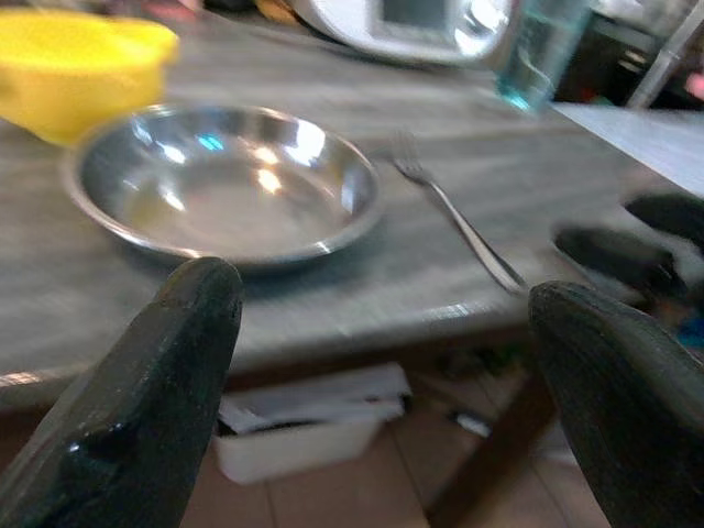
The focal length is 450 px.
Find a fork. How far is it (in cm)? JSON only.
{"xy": [457, 220], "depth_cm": 29.6}
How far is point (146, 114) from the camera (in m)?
0.256
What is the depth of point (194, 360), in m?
0.073
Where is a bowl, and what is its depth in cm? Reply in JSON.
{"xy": [226, 180], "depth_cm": 27.2}
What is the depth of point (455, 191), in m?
0.328
